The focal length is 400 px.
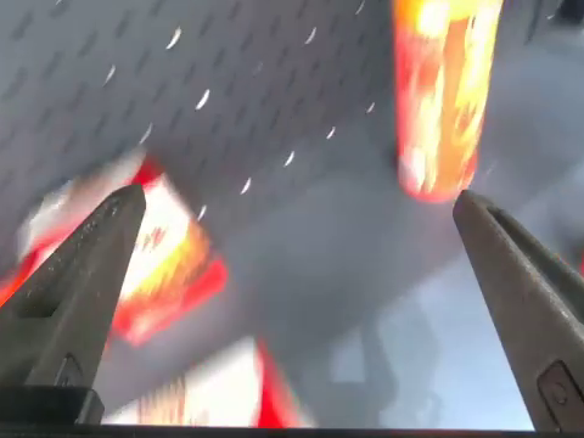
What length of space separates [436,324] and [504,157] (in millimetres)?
186

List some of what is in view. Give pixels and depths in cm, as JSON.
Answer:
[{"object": "blurred wafer box", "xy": [152, 260], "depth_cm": 30.3}, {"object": "chip can", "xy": [439, 91], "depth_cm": 29.4}]

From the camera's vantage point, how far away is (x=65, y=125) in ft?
0.870

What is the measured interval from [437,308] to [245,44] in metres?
0.249

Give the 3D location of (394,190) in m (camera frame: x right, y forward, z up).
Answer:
(0.099, 0.400, 0.028)

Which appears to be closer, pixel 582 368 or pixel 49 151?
pixel 582 368

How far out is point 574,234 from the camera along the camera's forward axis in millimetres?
335

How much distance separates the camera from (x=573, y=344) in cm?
8.2

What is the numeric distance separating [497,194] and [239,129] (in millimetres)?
234

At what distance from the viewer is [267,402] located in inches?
6.49

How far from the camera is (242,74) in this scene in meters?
0.319

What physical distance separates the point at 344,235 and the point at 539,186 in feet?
0.568

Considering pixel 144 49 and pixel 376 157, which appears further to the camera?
pixel 376 157

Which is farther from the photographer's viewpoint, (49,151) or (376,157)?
(376,157)

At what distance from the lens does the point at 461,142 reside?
13.08 inches

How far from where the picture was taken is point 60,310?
81mm

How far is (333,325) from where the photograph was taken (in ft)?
1.076

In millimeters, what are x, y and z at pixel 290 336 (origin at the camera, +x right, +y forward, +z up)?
(-2, 330, -95)
